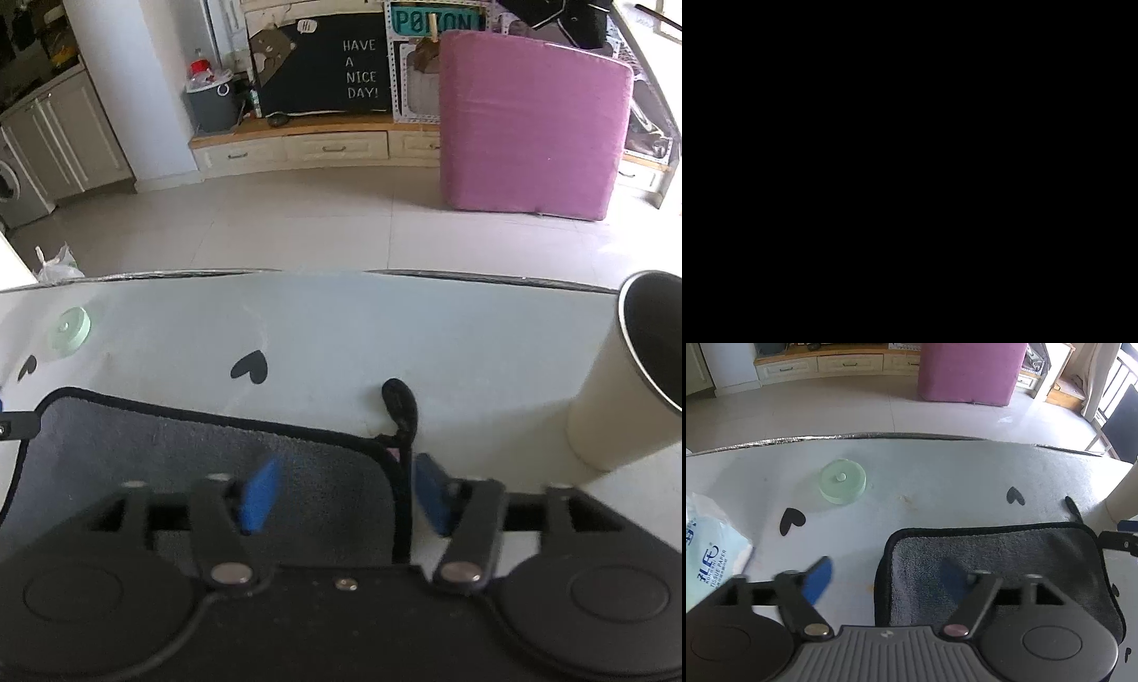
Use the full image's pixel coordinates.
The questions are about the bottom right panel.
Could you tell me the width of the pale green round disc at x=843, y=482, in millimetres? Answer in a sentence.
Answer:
Measured across, the pale green round disc at x=843, y=482 comes to 52 millimetres.
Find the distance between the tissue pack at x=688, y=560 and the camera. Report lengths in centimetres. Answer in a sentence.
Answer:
In camera coordinates, the tissue pack at x=688, y=560 has a depth of 13.7 centimetres.
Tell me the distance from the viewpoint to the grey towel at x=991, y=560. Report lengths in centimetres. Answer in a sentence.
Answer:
The depth of the grey towel at x=991, y=560 is 21.0 centimetres.
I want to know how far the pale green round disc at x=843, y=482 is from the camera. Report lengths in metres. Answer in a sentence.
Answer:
The estimated depth of the pale green round disc at x=843, y=482 from the camera is 0.241 metres.
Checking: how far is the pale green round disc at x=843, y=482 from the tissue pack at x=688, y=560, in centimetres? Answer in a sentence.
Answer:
The actual distance between the pale green round disc at x=843, y=482 and the tissue pack at x=688, y=560 is close to 17.0 centimetres.
